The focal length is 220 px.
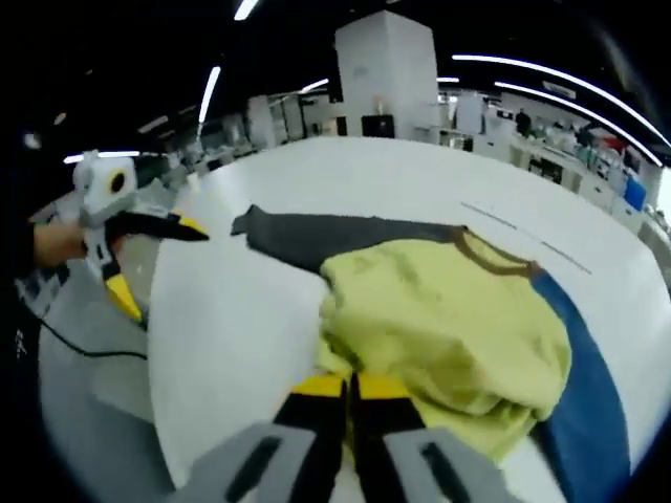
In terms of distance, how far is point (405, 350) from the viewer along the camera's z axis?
132 mm

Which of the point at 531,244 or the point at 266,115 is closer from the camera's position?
the point at 531,244

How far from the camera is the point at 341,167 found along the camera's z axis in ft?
2.157

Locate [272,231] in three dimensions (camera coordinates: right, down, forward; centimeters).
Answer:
(-12.9, -6.9, 36.8)

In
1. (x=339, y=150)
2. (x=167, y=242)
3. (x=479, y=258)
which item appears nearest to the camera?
(x=479, y=258)

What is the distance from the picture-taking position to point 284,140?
4.944m

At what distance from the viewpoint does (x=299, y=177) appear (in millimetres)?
623

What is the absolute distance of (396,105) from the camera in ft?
6.715

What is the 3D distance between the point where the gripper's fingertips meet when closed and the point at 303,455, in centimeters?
8.7

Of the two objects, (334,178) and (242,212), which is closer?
(242,212)

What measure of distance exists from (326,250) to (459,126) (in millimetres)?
2433

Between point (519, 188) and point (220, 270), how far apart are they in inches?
29.19

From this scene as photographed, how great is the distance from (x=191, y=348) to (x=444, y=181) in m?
0.597

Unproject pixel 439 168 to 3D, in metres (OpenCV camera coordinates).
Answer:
(0.286, -0.311, 0.576)

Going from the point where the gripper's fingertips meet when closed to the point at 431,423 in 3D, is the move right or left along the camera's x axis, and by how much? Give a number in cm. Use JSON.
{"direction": "right", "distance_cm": 5.1}

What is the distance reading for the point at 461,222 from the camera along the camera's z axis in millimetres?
326

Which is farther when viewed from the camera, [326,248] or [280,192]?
[280,192]

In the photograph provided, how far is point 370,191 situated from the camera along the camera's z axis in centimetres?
45.8

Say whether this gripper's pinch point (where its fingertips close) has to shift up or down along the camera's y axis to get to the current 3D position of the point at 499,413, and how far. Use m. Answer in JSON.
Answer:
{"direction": "down", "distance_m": 0.054}

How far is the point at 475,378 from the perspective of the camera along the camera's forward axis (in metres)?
0.115

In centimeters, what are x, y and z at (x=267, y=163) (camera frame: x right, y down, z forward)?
(-37.4, -51.2, 92.6)

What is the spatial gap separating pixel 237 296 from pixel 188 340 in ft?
0.286

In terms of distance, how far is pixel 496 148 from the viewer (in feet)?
5.043

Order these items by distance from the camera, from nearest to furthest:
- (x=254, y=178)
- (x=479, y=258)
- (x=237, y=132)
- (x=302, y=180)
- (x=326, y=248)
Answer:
(x=479, y=258) → (x=326, y=248) → (x=302, y=180) → (x=254, y=178) → (x=237, y=132)

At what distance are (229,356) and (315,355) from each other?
9.1 cm

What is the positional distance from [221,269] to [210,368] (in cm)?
16.9

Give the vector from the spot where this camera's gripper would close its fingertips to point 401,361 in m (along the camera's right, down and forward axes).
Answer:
(0.025, 0.003, 0.004)
